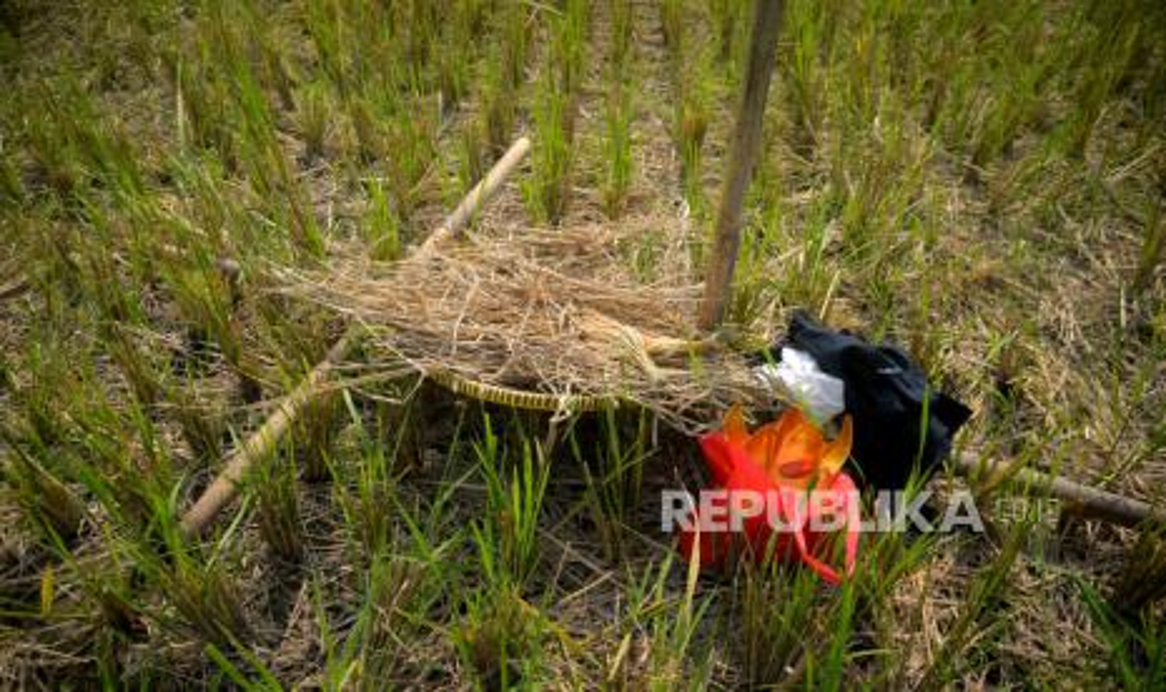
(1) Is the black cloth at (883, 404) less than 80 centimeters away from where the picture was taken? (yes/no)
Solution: no
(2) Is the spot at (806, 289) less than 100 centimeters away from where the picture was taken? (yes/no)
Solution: no
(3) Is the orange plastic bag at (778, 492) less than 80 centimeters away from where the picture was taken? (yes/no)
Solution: no
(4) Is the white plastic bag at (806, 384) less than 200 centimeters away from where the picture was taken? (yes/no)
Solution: yes
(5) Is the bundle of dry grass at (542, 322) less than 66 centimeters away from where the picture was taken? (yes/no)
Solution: no
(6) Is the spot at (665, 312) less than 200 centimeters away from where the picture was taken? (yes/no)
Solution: yes
